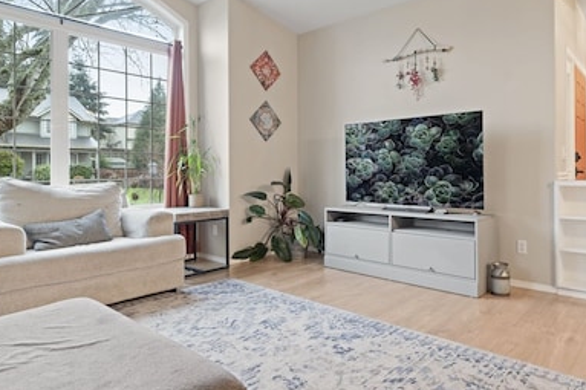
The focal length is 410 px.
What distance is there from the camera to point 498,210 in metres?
3.44

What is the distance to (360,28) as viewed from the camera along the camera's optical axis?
4.39 m

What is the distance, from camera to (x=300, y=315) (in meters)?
2.80

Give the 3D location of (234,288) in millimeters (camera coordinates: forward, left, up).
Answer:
(3497, 467, -772)

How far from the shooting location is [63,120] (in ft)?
12.7

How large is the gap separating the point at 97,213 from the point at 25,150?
0.96 meters

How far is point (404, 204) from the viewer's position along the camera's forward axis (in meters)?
3.70

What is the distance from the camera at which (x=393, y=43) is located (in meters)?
4.09

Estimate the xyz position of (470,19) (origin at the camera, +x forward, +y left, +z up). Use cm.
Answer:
(352, -158, 156)

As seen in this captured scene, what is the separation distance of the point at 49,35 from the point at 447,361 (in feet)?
13.5

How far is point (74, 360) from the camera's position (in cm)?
129

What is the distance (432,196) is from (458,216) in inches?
13.3

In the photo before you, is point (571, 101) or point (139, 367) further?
point (571, 101)

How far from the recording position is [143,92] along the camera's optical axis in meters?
4.46

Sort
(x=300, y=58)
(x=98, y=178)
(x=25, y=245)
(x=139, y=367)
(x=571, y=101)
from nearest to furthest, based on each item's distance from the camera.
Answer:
(x=139, y=367)
(x=25, y=245)
(x=571, y=101)
(x=98, y=178)
(x=300, y=58)

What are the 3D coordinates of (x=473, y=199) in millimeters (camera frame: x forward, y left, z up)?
(3259, -1474, -35)

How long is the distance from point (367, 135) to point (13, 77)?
314 cm

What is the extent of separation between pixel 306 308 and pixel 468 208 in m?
1.55

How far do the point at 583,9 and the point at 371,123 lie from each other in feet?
7.84

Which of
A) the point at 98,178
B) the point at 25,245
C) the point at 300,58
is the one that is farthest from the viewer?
the point at 300,58

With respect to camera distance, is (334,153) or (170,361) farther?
(334,153)

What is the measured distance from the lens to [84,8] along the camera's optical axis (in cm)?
404

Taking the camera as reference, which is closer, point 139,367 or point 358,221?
point 139,367
